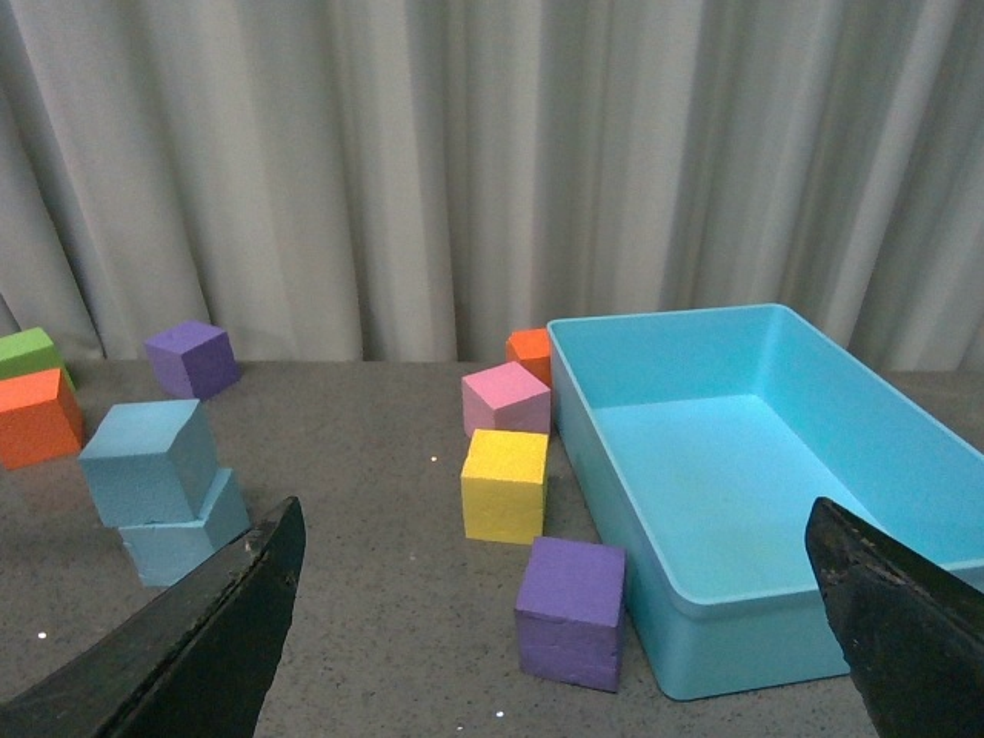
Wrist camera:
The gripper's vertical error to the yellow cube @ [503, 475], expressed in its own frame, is 0.210m down.
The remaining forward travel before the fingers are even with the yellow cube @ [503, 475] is 0.267m.
